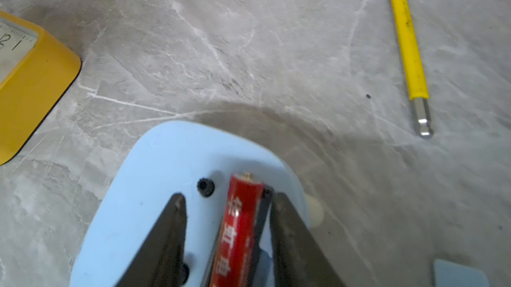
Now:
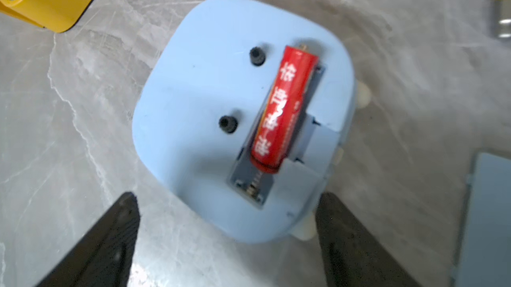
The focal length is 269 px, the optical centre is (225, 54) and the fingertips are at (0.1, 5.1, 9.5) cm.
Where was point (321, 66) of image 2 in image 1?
[268, 190]
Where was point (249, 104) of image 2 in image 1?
[200, 244]
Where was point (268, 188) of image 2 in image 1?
out of view
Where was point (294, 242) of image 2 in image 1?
out of view
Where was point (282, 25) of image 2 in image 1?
[227, 149]
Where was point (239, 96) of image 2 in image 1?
[189, 236]
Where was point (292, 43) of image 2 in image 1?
[237, 171]
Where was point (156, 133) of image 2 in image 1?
out of view
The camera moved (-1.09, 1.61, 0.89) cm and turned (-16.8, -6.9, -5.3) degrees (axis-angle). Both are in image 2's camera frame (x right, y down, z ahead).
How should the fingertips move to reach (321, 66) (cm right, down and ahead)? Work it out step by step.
Match in image 1: (268, 190)
Lens distortion: small, but non-square pixels can throw off triangulation
Depth ≈ 11.0 cm
Right of the camera = (x - centre x) * depth / focal length = (321 - 225) * 11.0 / 269 = 3.9 cm
Down from the camera = (y - centre y) * depth / focal length = (66 - 54) * 11.0 / 269 = 0.5 cm
Offset = (right, down, depth) - fingertips = (3.9, 0.5, 11.0) - (0.1, 5.1, 9.5) = (3.8, -4.6, 1.5) cm
Between the fingers? no
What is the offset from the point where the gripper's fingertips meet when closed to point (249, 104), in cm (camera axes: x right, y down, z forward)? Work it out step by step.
Match in image 1: (200, 244)
Lens distortion: small, but non-square pixels can throw off triangulation
Depth ≈ 11.3 cm
Right of the camera = (x - centre x) * depth / focal length = (249 - 225) * 11.3 / 269 = 1.0 cm
Down from the camera = (y - centre y) * depth / focal length = (104 - 54) * 11.3 / 269 = 2.1 cm
Offset = (right, down, depth) - fingertips = (1.0, 2.1, 11.3) - (0.1, 5.1, 9.5) = (0.9, -3.0, 1.8) cm
Between the fingers? no
